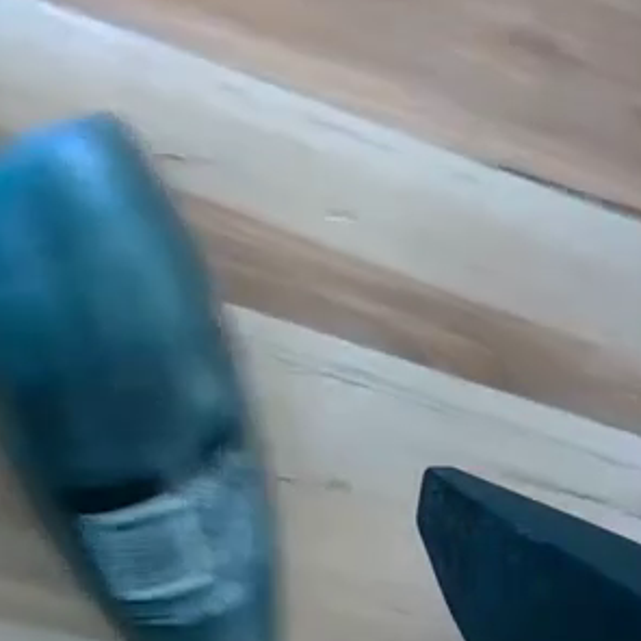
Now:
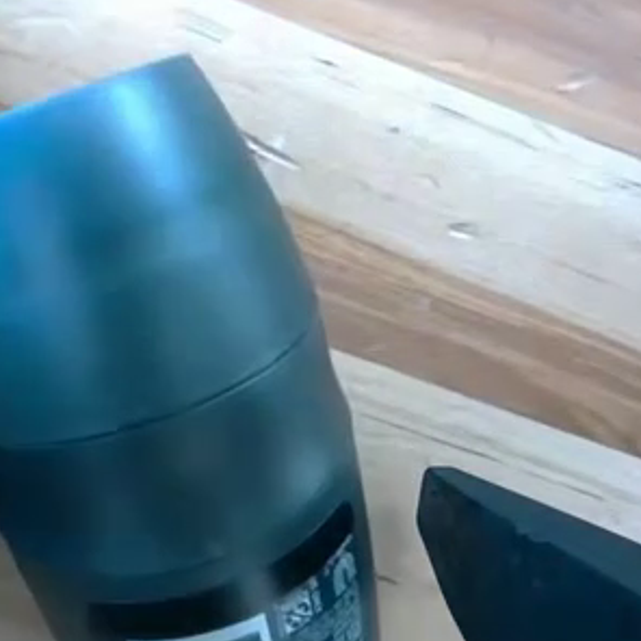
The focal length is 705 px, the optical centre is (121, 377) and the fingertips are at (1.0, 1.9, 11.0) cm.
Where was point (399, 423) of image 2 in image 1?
[295, 361]
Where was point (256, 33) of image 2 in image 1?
[175, 68]
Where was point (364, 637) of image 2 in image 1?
[257, 508]
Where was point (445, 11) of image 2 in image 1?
[319, 49]
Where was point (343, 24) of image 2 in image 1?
[242, 60]
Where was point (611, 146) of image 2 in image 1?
[449, 149]
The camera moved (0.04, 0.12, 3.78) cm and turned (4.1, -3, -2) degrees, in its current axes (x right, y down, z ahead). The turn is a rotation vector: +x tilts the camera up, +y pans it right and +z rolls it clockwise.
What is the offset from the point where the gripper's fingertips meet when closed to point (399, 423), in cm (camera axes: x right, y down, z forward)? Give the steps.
In image 1: (295, 361)
Lens distortion: small
Without the rotation = (295, 361) rotated by (-4.1, 3, 2) degrees = (335, 418)
Disparity in x = 335 − 399 = -64 px
Pixels from centre = 335 − 121 = 214 px
Depth = (focal length × move right − pixels from centre × move ahead) / disparity = (705 × 0.04 − 214 × 3.78) / (-64) = (28.2 − 808.92) / (-64) = -780.72 / (-64) = 12.2 cm
Right of the camera = (x − centre x) × depth / focal length = (399 − 121) × 12.2 / 705 = 4.8 cm
Down from the camera = (y − centre y) × depth / focal length = (423 − 377) × 12.2 / 705 = 0.8 cm
From the fingertips = (right, down, depth) − fingertips = (4.8, 0.8, 12.2) − (1.0, 1.9, 11.0) = (3.8, -1.1, 1.2) cm
Between the fingers? no
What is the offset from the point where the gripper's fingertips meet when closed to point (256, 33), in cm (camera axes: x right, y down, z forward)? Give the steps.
In image 1: (175, 68)
Lens distortion: small
Without the rotation = (175, 68) rotated by (-4.1, 3, 2) degrees = (220, 127)
Disparity in y = 127 − 33 = 94 px
Pixels from centre = 127 − 377 = -250 px
Depth = (focal length × move down − pixels from centre × move ahead) / disparity = (705 × 0.12 − (-250) × 3.78) / 94 = (84.6 − (-945)) / 94 = 1029.6 / 94 = 11.0 cm
Right of the camera = (x − centre x) × depth / focal length = (256 − 121) × 11.0 / 705 = 2.1 cm
Down from the camera = (y − centre y) × depth / focal length = (33 − 377) × 11.0 / 705 = -5.4 cm
From the fingertips = (right, down, depth) − fingertips = (2.1, -5.4, 11.0) − (1.0, 1.9, 11.0) = (1.1, -7.3, 0.0) cm
Between the fingers? no
